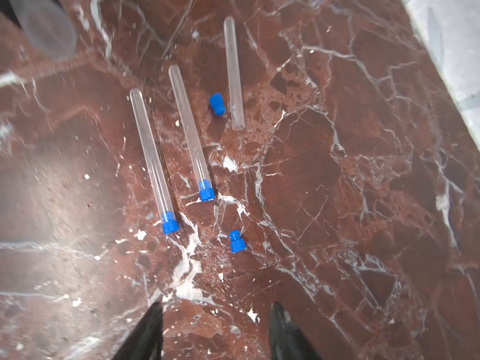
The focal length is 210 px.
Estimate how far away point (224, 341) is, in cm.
21.8
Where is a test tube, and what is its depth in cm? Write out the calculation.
Position in the image: (153, 163)
Endpoints: (133, 88), (172, 232)
Span in pixels = √((172 - 133)² + (232 - 88)²) = 149 px
Real span ≈ 16.0 cm
Depth = focal length × real span / span in pixels = 210 × 16.0 / 149 = 22.6 cm
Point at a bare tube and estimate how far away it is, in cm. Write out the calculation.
Position in the image: (229, 23)
Endpoints: (227, 16), (238, 130)
Span in pixels = √((238 - 227)² + (130 - 16)²) = 115 px
Real span ≈ 15.6 cm
Depth = focal length × real span / span in pixels = 210 × 15.6 / 115 = 28.5 cm
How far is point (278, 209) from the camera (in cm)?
25.4
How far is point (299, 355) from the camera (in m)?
0.065
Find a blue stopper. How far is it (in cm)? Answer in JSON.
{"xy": [216, 101], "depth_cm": 25.5}
